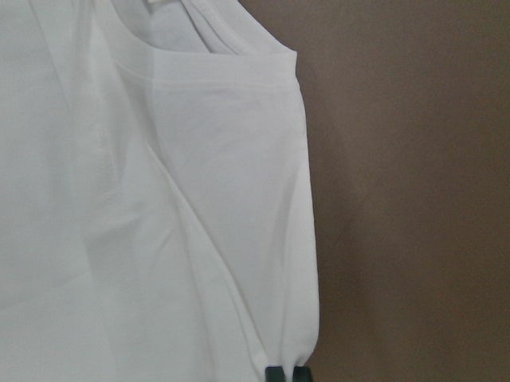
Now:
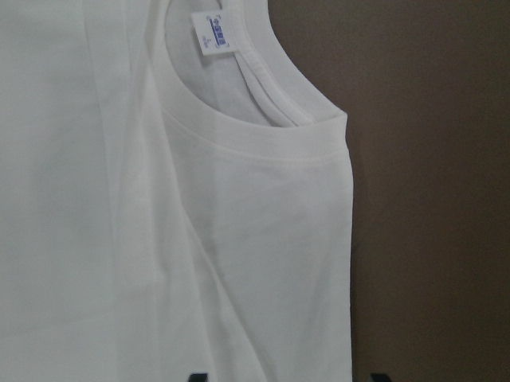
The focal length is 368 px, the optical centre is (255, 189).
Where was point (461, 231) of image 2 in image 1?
[445, 208]
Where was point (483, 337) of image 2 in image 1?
[473, 314]
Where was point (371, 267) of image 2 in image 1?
[355, 251]
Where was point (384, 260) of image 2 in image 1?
[368, 243]
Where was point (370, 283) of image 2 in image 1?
[356, 267]
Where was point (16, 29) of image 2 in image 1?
out of view
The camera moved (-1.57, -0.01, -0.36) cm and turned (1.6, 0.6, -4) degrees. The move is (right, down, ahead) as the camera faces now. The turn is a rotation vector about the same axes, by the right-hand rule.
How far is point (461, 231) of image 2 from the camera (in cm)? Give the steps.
In image 1: (445, 208)
Lens distortion: small
Corrected for the turn = (445, 208) rotated by (-1.6, -0.6, 4) degrees = (438, 231)
Shift in x = 438 - 461 = -23 px
Pixels from centre = 438 - 255 = 183 px
Depth = (focal length · move right - pixels from centre · move ahead) / shift = (368 · (-1.57) - 183 · (-0.36)) / (-23) = (-577.76 - (-65.88)) / (-23) = -511.88 / (-23) = 22.3 cm
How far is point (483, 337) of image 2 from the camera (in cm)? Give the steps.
In image 1: (473, 314)
Lens distortion: small
Corrected for the turn = (473, 314) rotated by (-1.6, -0.6, 4) degrees = (460, 340)
Shift in x = 460 - 483 = -23 px
Pixels from centre = 460 - 255 = 205 px
Depth = (focal length · move right - pixels from centre · move ahead) / shift = (368 · (-1.57) - 205 · (-0.36)) / (-23) = (-577.76 - (-73.8)) / (-23) = -503.96 / (-23) = 21.9 cm
